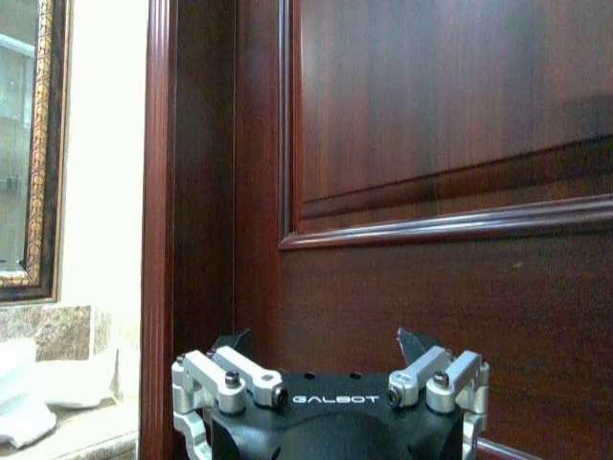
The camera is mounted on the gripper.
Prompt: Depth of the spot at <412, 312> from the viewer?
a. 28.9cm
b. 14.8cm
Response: a

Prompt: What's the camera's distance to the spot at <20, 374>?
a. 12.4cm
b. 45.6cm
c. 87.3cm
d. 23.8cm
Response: b

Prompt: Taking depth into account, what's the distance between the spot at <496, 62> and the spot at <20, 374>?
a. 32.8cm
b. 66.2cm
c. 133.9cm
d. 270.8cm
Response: b

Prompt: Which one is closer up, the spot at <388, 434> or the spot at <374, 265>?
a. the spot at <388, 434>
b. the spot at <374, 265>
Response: a

